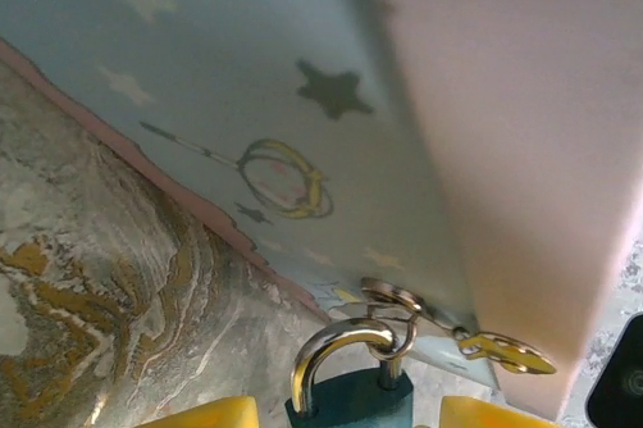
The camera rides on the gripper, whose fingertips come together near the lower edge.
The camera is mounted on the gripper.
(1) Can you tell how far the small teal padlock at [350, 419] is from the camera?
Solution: 9.9 cm, roughly.
